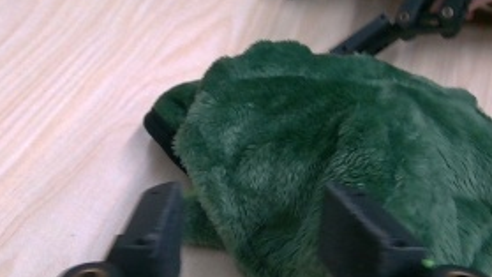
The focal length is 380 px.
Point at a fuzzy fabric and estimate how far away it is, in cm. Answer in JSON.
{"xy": [355, 154], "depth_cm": 13.3}
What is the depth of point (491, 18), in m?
0.308
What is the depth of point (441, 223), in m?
0.124
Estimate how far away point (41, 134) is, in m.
0.211
